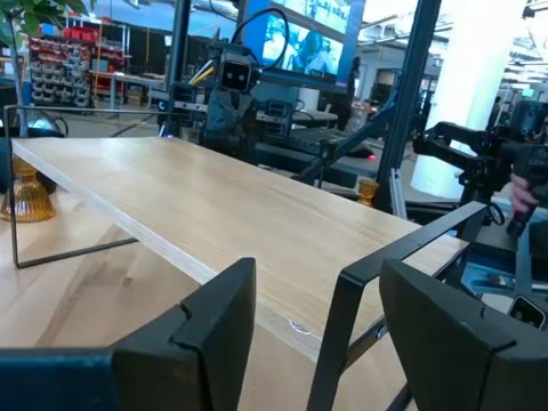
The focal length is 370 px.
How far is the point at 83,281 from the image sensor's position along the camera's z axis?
38.0 centimetres

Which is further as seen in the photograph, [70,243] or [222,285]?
[70,243]

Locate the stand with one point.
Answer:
(238, 217)

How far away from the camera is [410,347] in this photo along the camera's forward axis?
3.38 inches

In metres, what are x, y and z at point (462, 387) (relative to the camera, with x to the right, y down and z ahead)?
(0.034, 0.033, 0.065)

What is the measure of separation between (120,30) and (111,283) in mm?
3625

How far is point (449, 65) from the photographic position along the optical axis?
266.4cm

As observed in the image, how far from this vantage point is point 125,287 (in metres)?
0.392

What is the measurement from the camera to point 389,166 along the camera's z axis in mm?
771

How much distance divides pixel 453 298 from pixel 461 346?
1.4 cm

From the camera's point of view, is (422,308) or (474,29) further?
(474,29)

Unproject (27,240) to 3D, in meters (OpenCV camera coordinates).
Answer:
(-0.284, 0.040, 0.432)

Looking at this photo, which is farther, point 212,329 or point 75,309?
point 75,309

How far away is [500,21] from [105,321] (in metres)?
3.128

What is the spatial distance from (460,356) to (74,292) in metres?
0.378

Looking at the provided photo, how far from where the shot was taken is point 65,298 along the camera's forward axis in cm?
35.1

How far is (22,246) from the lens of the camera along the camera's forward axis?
418 millimetres

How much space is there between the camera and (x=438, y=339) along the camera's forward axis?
73 mm
